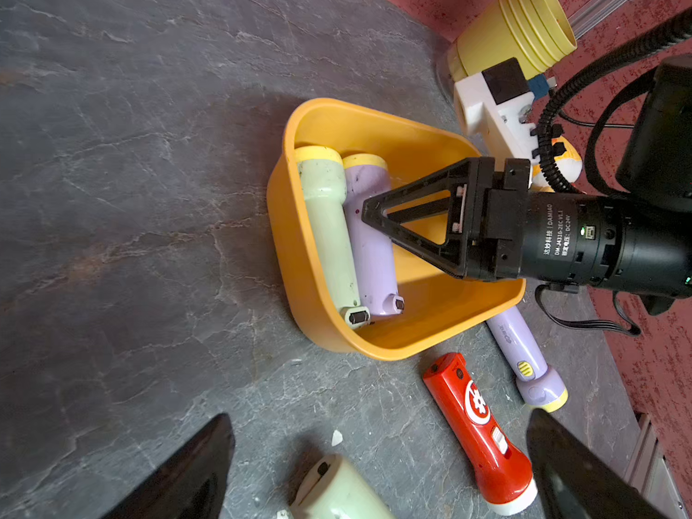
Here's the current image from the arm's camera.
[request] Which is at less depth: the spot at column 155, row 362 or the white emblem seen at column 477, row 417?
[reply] The spot at column 155, row 362.
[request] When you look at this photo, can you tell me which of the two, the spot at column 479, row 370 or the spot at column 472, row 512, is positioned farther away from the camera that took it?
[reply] The spot at column 479, row 370.
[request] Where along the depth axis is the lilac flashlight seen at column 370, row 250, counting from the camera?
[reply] Around 22.6 centimeters.
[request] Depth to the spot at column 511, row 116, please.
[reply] Around 20.1 centimeters.
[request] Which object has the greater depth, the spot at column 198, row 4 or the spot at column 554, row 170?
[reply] The spot at column 198, row 4.
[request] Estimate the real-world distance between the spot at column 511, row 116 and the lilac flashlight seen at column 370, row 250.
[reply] Around 13.2 centimeters.
